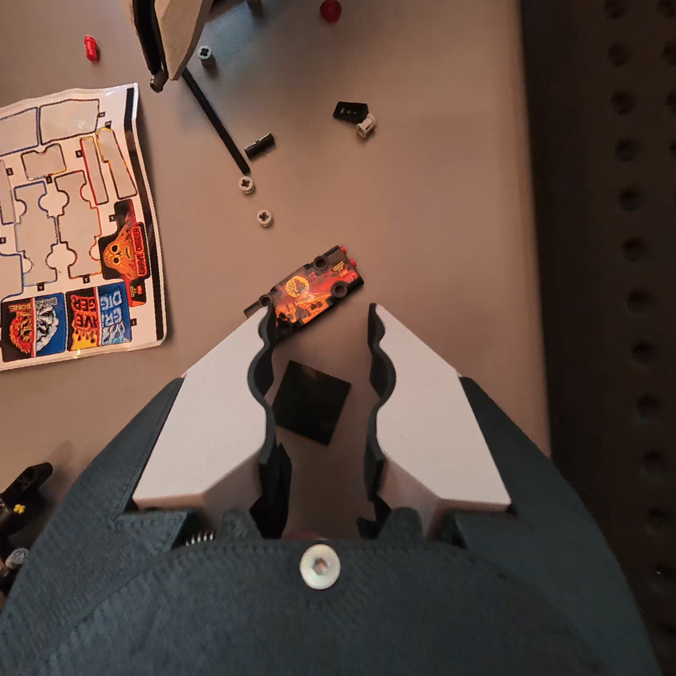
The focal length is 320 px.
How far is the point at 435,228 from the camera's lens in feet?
0.541

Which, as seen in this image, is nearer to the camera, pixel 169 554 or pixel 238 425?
pixel 169 554

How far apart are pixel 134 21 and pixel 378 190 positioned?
0.126m

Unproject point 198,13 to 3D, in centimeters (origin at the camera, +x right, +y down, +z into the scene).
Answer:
(-5.9, -13.6, 13.4)

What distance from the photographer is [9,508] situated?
5.29 inches

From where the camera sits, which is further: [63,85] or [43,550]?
[63,85]

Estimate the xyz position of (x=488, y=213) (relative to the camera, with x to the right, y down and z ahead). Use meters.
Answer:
(0.074, -0.062, 0.165)

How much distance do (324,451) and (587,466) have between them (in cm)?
11.3

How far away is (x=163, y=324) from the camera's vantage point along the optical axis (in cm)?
15.8

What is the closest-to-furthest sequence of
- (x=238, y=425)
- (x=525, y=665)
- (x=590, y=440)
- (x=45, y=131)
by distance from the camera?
(x=525, y=665), (x=238, y=425), (x=590, y=440), (x=45, y=131)

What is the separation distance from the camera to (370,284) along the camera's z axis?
0.534ft

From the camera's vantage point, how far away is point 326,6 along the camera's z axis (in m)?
0.169

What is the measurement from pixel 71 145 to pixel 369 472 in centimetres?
21.9

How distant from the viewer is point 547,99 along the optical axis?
0.158m

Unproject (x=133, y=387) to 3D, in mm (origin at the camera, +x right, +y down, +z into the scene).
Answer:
(-104, 25, 159)

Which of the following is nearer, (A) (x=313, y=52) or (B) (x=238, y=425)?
(B) (x=238, y=425)

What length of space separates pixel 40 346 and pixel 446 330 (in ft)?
0.675

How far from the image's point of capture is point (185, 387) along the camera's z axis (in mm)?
87

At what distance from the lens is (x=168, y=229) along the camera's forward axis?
0.542 feet

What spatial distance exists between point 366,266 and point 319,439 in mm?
88

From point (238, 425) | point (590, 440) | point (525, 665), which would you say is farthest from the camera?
point (590, 440)

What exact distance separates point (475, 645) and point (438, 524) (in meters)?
0.022

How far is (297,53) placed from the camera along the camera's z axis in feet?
0.566
